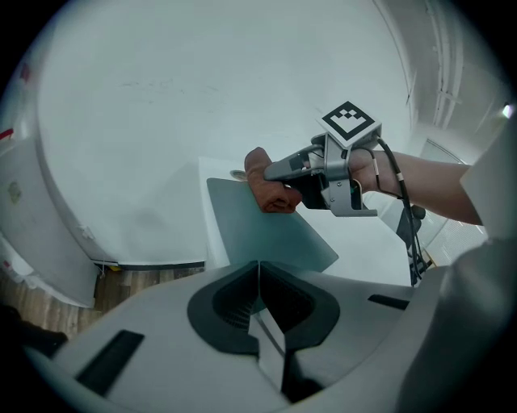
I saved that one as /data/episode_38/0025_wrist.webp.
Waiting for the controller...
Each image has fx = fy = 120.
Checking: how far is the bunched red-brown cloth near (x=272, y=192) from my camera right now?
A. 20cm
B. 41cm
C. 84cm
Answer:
A. 20cm
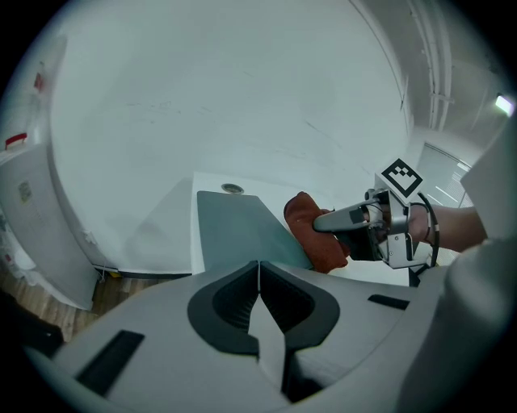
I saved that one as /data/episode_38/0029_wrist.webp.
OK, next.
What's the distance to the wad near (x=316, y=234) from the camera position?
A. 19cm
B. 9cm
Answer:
A. 19cm
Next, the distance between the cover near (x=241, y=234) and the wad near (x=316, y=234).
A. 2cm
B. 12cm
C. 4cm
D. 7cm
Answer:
B. 12cm
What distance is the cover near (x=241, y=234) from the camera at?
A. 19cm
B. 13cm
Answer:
A. 19cm
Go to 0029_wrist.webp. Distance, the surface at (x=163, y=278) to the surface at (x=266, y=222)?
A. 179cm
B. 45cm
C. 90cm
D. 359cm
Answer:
C. 90cm
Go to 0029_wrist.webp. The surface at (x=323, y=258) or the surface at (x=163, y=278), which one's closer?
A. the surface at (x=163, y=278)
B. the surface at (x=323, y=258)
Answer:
B. the surface at (x=323, y=258)
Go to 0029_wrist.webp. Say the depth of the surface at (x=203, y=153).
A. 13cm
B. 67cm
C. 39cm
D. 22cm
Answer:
C. 39cm
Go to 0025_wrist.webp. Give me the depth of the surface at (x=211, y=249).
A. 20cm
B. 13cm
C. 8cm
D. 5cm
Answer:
B. 13cm
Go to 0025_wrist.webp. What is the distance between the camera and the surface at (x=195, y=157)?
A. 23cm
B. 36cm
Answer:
B. 36cm
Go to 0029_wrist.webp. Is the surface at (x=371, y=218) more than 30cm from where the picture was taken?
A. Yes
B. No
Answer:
B. No
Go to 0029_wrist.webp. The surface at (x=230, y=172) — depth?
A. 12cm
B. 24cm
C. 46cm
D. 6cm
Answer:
C. 46cm
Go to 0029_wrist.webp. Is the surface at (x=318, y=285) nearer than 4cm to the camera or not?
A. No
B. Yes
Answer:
A. No
